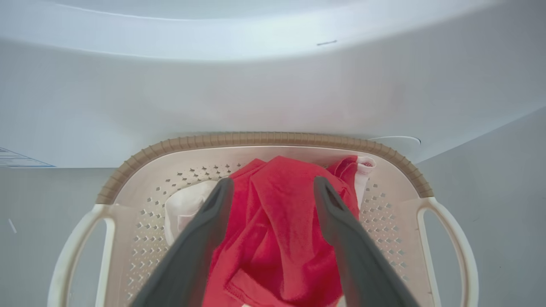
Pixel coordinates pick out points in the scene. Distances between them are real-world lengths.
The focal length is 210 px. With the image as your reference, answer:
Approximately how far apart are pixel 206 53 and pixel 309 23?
0.066m

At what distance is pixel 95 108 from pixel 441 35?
271 mm

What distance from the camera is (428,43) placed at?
131mm

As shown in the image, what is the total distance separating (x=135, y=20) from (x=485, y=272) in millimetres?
587

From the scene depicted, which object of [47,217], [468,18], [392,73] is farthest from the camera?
[47,217]

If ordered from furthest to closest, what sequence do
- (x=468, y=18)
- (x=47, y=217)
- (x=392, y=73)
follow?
(x=47, y=217) → (x=392, y=73) → (x=468, y=18)

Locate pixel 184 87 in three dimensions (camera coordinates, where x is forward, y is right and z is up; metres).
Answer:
(0.159, -0.070, 0.060)

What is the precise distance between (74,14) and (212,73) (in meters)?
0.083

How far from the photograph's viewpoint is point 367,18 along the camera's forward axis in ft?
0.369

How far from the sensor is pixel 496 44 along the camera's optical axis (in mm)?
134

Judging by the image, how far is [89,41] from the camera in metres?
0.119

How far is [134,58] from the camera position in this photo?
5.04 inches

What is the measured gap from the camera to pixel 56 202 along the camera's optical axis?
0.310m

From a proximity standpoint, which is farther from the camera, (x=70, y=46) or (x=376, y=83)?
(x=376, y=83)

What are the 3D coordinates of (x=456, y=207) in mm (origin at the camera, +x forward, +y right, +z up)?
(374, 335, -79)

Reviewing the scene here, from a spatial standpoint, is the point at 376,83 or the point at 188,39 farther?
the point at 376,83

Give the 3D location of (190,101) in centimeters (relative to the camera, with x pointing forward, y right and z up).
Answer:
(17.7, -7.2, 5.4)

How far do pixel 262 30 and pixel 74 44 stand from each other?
0.115 m

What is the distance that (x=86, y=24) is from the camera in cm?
11.5

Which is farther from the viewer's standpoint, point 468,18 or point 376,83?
point 376,83

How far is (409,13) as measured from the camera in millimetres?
110

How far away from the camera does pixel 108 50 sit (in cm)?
12.3
